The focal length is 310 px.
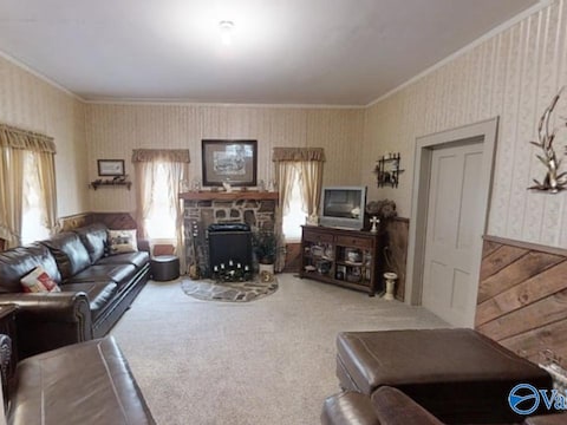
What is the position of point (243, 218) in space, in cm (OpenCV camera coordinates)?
(-69, 11, 516)

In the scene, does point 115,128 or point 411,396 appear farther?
point 115,128

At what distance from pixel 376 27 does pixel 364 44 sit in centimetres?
30

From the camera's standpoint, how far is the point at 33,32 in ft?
8.00

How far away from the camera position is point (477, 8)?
2.54 metres

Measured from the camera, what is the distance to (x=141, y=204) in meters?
4.79

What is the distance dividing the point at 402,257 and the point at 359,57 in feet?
8.26

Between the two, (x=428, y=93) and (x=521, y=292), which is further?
(x=428, y=93)

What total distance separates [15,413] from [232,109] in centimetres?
457

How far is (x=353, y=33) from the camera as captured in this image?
279 cm

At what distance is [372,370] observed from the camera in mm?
1808

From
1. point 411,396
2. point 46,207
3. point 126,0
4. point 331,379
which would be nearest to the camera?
point 411,396

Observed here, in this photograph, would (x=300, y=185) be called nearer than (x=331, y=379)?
No

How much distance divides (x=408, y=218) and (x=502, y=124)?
5.16ft

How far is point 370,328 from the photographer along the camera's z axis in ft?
11.2

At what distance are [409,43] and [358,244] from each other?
2503mm

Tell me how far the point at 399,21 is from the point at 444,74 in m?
1.13

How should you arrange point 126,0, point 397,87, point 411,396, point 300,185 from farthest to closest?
point 300,185 → point 397,87 → point 126,0 → point 411,396

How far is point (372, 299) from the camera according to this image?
14.1ft

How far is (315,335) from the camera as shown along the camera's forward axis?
3169 millimetres

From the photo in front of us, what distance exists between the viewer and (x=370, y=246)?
4.42 metres

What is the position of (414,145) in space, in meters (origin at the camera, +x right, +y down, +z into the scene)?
(1.58, -0.82, 4.07)

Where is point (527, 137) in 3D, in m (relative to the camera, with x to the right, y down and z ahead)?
(1.84, -0.57, 2.63)
